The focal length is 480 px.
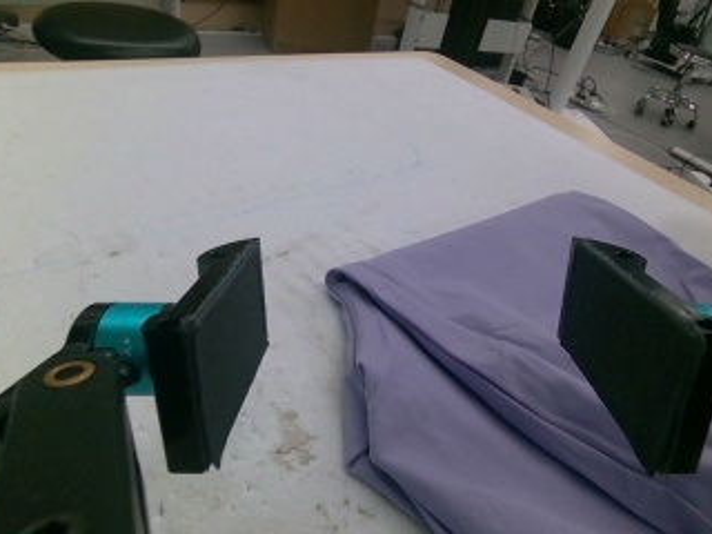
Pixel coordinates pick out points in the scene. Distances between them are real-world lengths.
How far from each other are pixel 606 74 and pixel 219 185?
4.09m

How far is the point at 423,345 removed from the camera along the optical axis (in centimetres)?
19.7

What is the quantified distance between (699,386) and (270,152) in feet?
0.94

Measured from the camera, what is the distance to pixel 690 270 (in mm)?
281

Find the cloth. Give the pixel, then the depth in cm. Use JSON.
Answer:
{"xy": [477, 277], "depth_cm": 25.8}

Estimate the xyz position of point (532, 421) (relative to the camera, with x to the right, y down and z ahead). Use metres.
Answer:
(0.067, 0.058, 0.179)

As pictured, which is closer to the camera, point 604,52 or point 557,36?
point 557,36

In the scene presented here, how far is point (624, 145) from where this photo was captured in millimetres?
2430

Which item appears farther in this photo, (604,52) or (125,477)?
(604,52)

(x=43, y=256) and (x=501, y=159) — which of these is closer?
(x=43, y=256)

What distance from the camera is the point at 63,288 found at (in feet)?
0.65

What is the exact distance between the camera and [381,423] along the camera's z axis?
164mm

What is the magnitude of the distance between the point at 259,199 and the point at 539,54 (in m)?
3.21

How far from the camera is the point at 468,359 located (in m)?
0.19

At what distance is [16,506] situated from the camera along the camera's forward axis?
0.05 metres

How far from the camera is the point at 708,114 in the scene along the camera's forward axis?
3.28m

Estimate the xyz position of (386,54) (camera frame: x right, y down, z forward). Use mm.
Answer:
(35, -244, 551)

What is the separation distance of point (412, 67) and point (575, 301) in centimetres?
48.4
